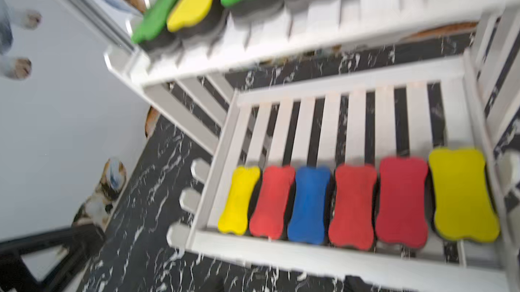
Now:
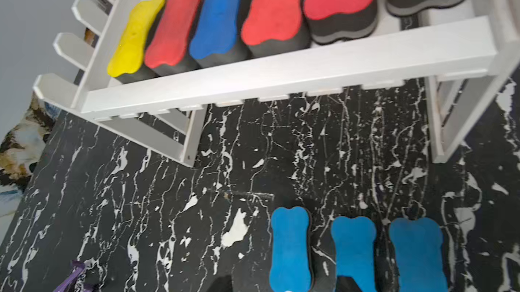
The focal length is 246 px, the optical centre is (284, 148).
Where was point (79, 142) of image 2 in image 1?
[141, 221]
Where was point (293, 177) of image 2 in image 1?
out of view
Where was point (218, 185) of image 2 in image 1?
[266, 291]
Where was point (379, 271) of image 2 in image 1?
out of view
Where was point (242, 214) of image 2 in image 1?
out of view
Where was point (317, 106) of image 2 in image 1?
hidden
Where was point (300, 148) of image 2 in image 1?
hidden
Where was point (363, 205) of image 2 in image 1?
out of view
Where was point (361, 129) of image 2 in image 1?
hidden
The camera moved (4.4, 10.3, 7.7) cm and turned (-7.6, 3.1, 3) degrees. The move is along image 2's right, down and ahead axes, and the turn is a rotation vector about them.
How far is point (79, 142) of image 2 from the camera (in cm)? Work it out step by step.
Same point in image 1: (141, 221)
Lens distortion: small, but non-square pixels can throw off triangulation
Depth ~ 44.4 cm
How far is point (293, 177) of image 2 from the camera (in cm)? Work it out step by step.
Same point in image 1: out of view, so can't triangulate
Depth ~ 27.0 cm
